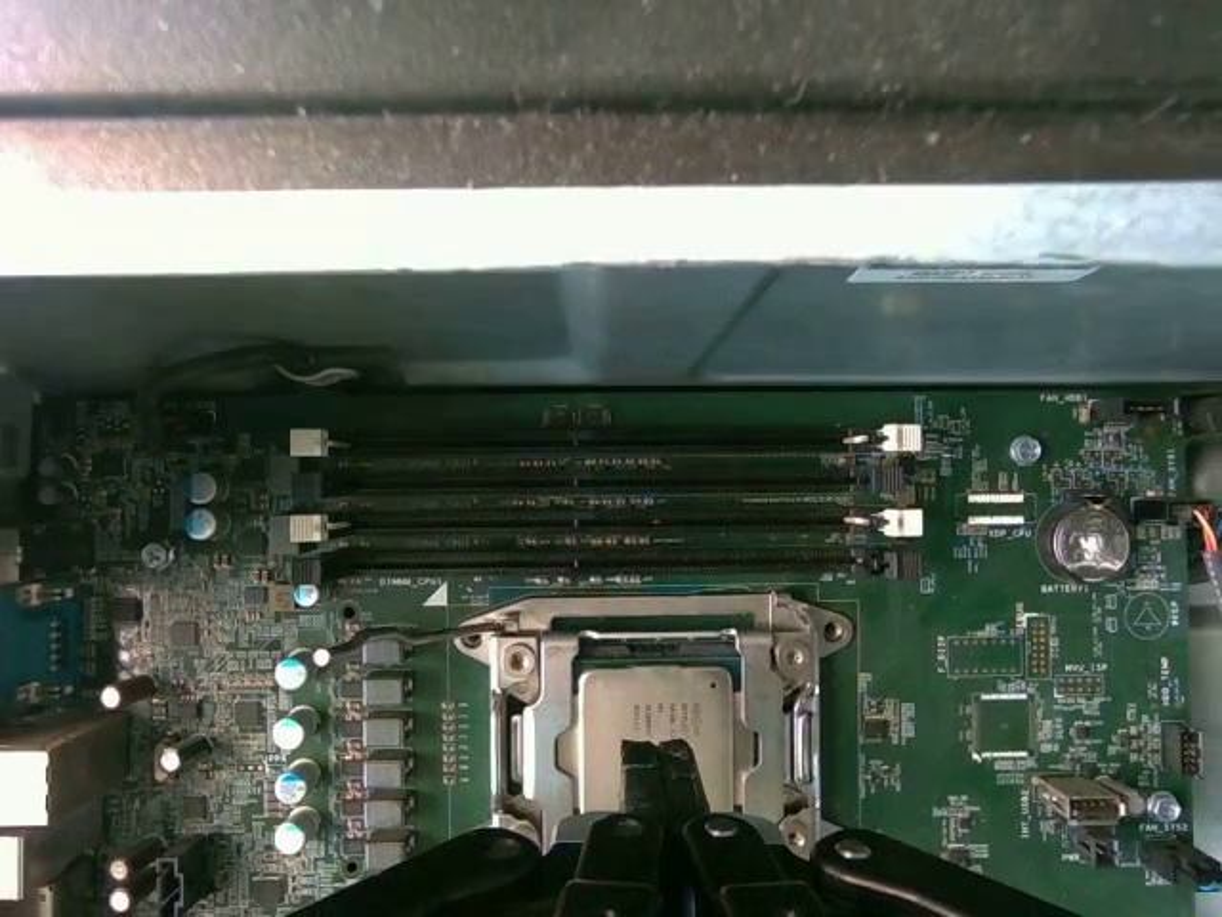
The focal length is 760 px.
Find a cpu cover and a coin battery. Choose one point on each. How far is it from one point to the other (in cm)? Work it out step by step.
Cpu cover: pixel (529, 734), depth ≈ 18.8 cm
Coin battery: pixel (1087, 541), depth ≈ 19.3 cm
Gap in the image plane ≈ 15.1 cm
Depth gap = 19.3 - 18.8 = 0.5 cm
Distance = √(gap in the image plane² + depth gap²) = √(15.1² + 0.5²) = 15.1 cm
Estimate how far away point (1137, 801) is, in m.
0.19
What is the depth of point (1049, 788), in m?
0.19
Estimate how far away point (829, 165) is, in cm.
4.9
